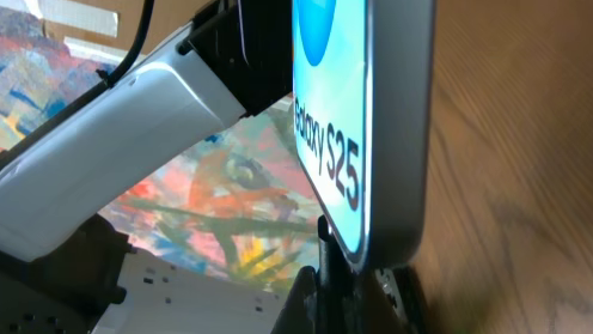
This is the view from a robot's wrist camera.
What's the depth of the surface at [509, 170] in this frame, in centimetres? Roughly 39.4 centimetres from the viewpoint.
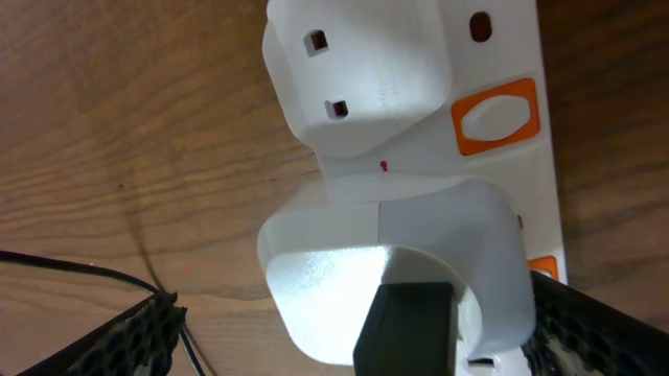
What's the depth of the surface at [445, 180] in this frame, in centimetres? Roughly 8.4 centimetres from the viewpoint.
